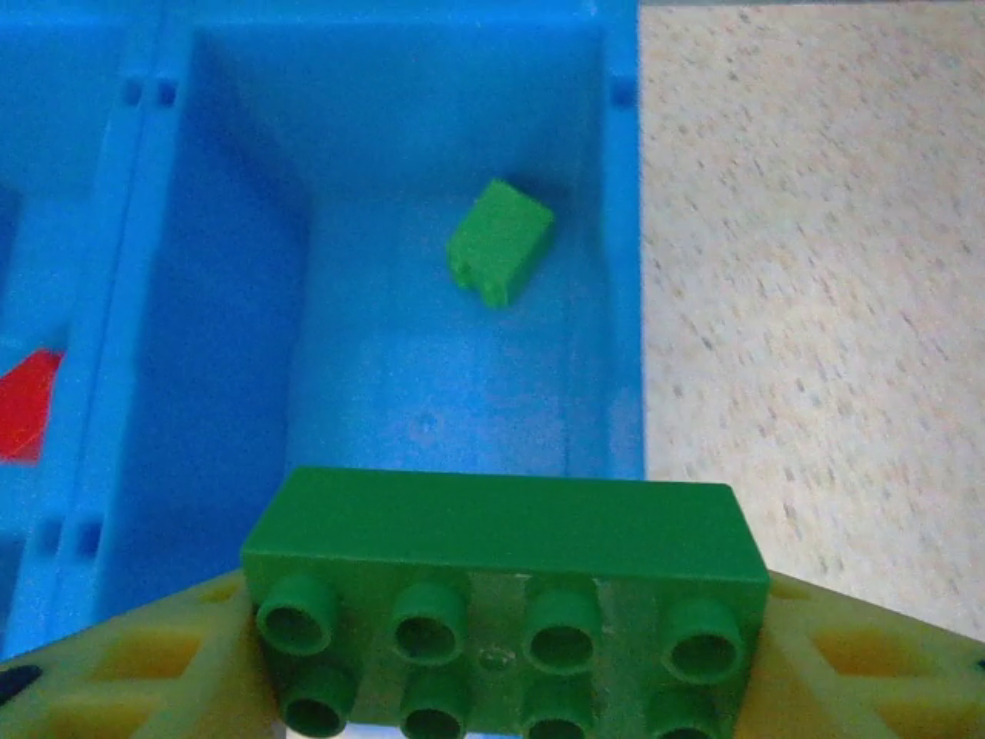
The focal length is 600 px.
If you faced the camera, which of your ears, left or right, would be farther from the blue tray @ (x=293, y=327)? Left.
If a grayscale depth render shows close things white and distant things black, which would be whiter, the small green lego @ (x=504, y=234) or the green brick @ (x=439, y=607)? The green brick.
